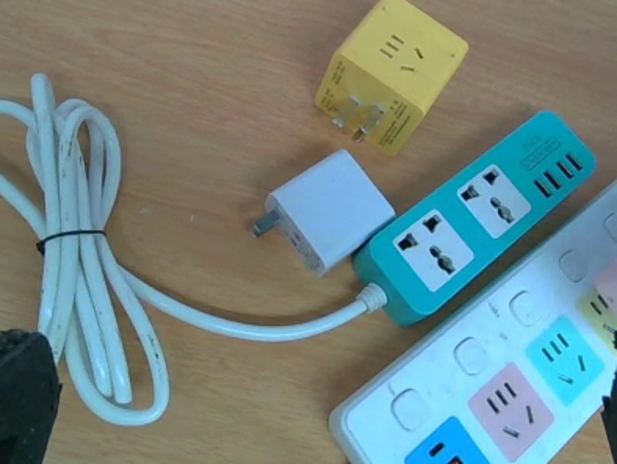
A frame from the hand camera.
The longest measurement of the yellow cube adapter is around 0.081 m.
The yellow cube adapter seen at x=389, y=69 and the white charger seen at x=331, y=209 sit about 0.081 m from each other.
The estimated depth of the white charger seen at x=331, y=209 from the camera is 0.321 m.
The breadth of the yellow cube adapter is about 0.058 m.
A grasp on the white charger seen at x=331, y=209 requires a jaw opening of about 0.054 m.
